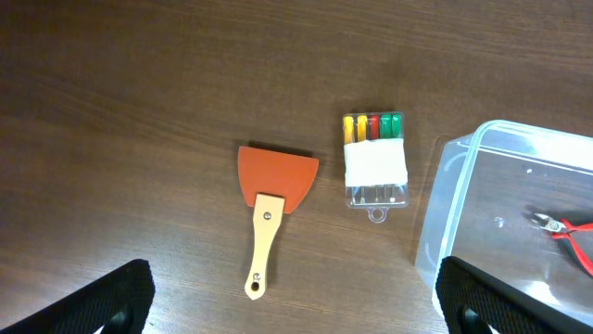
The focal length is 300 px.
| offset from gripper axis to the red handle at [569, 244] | Right 32 cm, then down 16 cm |
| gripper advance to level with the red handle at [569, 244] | 20 cm |
